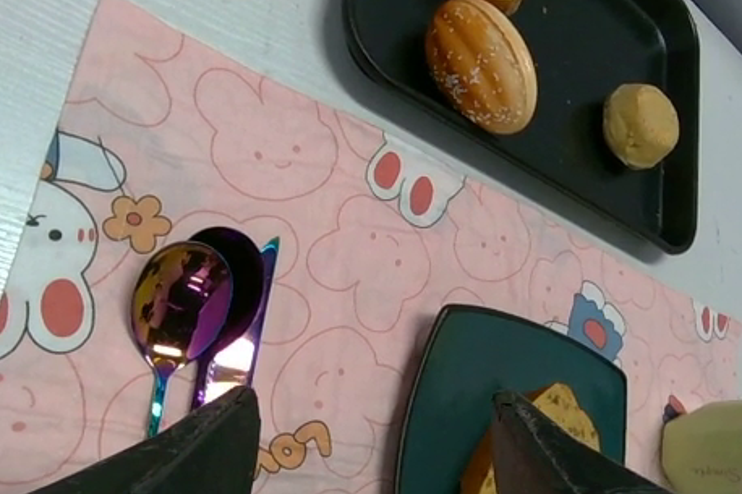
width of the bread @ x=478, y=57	5.2 centimetres.
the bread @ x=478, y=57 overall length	7.8 centimetres.
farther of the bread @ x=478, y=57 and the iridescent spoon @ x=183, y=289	The bread.
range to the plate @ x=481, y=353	35.4 centimetres.
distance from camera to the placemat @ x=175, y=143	28.3 centimetres.
